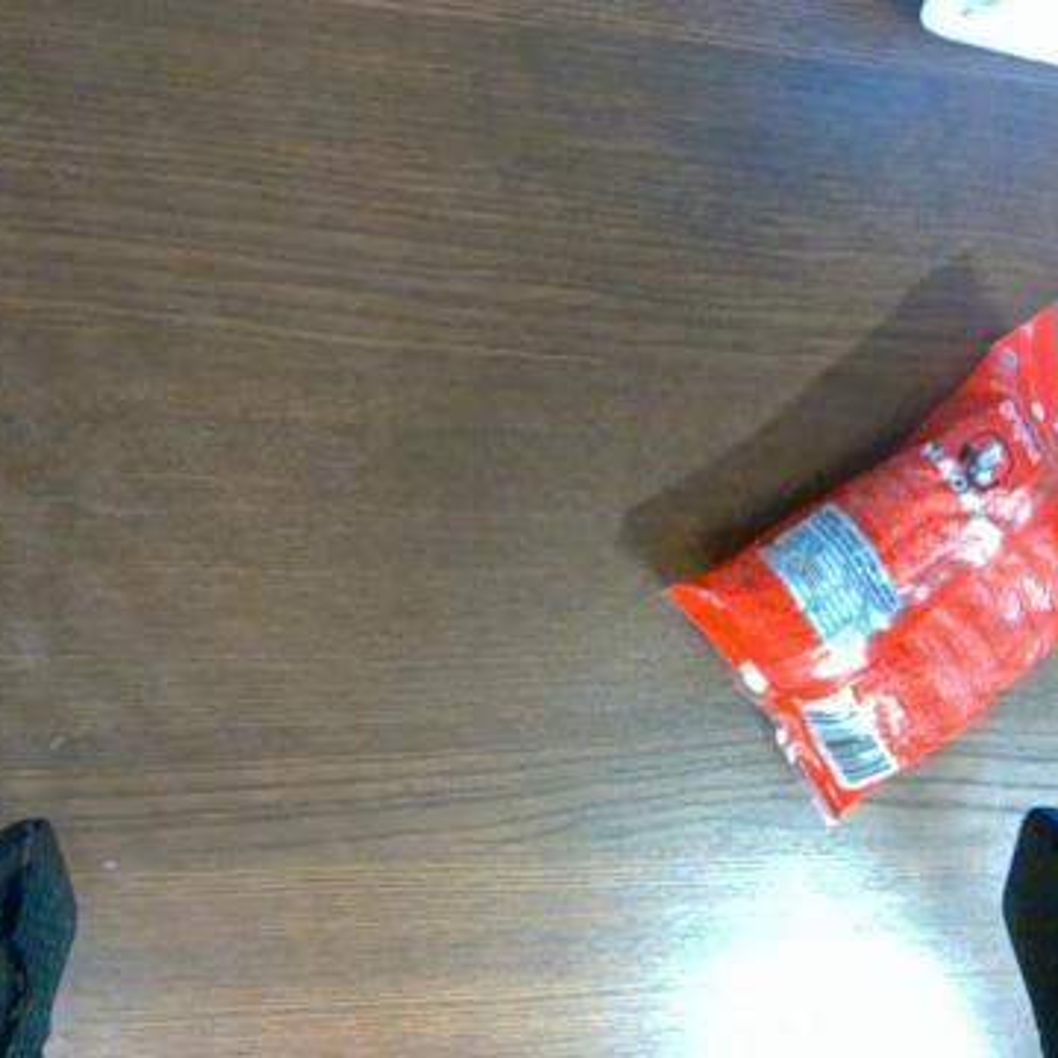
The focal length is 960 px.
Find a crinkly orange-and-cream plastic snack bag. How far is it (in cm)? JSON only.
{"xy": [912, 589], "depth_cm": 31.2}
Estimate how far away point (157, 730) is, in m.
0.312
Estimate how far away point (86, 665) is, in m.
0.306
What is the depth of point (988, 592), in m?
0.316
